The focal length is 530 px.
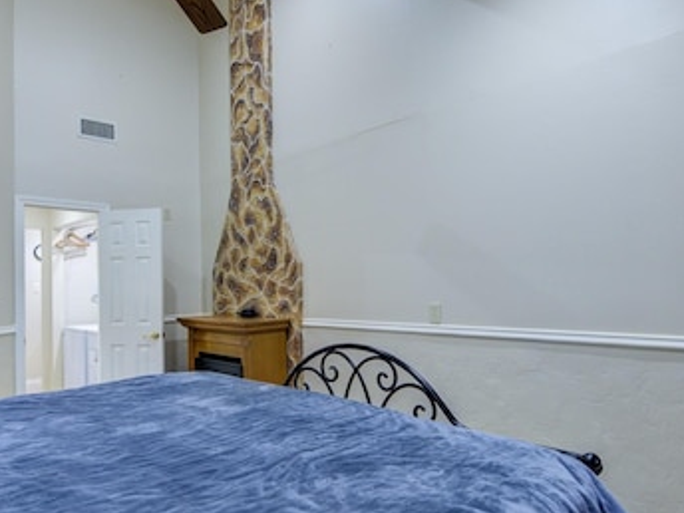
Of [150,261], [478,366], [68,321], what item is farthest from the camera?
[68,321]

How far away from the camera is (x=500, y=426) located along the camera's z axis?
9.42 ft

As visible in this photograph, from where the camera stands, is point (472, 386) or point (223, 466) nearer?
point (223, 466)

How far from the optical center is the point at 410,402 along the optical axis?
3314 millimetres

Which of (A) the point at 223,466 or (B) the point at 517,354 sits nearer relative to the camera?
(A) the point at 223,466

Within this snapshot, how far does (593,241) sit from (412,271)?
1.08 m

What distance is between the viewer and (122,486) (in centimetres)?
117

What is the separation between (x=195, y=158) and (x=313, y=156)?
173cm

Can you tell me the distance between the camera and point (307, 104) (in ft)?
13.5

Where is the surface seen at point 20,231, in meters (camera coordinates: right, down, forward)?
(-2.52, -0.19, 4.11)

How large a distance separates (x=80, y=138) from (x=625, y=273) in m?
4.21

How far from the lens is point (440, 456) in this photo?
134 centimetres

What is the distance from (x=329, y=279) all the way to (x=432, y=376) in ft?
3.52

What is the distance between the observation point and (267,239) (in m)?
4.36

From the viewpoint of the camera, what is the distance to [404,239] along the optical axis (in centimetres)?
339

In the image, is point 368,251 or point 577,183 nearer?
point 577,183

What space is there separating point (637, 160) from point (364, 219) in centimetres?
166

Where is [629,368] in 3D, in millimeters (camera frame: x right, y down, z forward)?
(1311, 518, 2475)

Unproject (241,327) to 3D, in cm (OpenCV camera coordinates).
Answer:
(-73, 51, 382)

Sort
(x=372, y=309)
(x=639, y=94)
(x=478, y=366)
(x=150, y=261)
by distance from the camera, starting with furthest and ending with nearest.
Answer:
(x=150, y=261) > (x=372, y=309) > (x=478, y=366) > (x=639, y=94)

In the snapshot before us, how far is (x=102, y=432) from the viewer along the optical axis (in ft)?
5.12

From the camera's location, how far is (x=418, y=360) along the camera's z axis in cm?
328

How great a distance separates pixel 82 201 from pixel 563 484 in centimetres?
440
